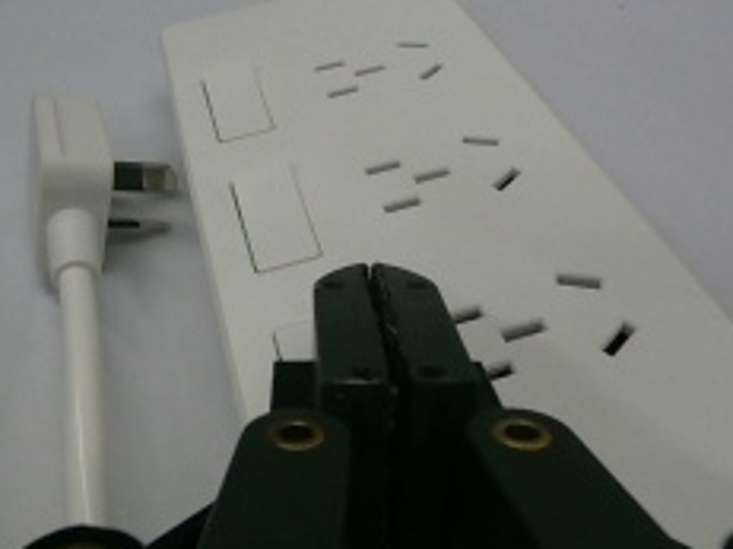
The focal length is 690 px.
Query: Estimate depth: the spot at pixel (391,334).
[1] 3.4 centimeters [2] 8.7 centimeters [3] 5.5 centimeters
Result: [2]
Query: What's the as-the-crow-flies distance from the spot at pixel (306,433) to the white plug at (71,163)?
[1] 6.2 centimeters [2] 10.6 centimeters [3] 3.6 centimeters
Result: [2]
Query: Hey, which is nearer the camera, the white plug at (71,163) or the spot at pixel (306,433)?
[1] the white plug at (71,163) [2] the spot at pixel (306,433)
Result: [2]
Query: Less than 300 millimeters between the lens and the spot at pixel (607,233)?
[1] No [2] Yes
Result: [2]
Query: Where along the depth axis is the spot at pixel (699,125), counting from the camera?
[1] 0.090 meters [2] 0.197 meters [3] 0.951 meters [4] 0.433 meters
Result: [2]
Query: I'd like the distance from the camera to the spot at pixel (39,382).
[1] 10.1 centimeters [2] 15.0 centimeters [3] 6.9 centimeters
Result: [2]
